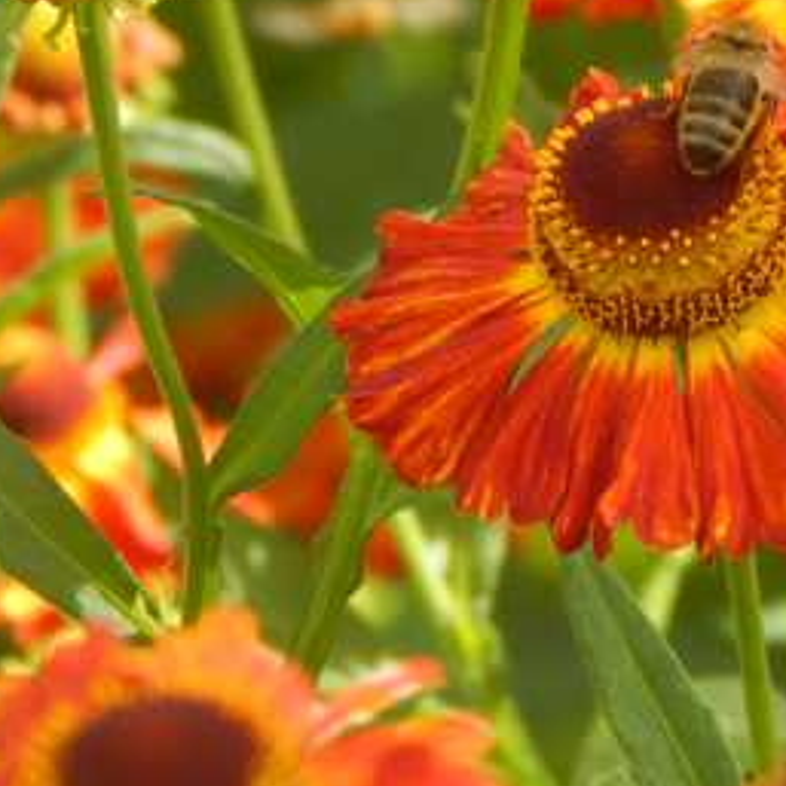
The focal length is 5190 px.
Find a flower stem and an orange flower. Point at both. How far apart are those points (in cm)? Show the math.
Flower stem: at (148, 307), depth ≈ 41.9 cm
Orange flower: at (692, 322), depth ≈ 43.4 cm
Offset across the image ≈ 4.4 cm
Depth offset = 43.4 - 41.9 = 1.5 cm
Total distance = √(offset across the image² + depth offset²) = √(4.4² + 1.5²) = 4.6 cm
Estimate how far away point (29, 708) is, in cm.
36.9
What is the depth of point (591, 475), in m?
0.416
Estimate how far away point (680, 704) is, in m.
0.422
